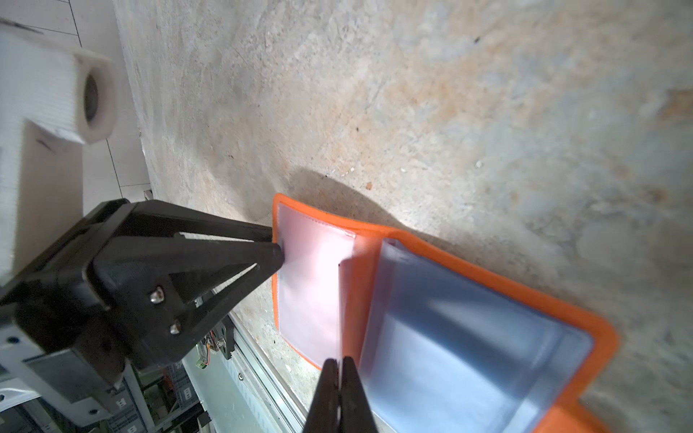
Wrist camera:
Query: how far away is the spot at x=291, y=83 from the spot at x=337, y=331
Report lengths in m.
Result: About 0.133 m, straight-line.
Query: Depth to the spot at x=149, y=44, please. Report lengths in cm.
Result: That's 28.3 cm.
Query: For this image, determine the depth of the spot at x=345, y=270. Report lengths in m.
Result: That's 0.121 m.
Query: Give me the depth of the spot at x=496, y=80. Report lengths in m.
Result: I'd estimate 0.074 m.
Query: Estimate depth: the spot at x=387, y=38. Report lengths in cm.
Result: Its depth is about 9.4 cm.
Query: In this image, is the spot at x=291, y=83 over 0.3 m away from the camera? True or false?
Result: false
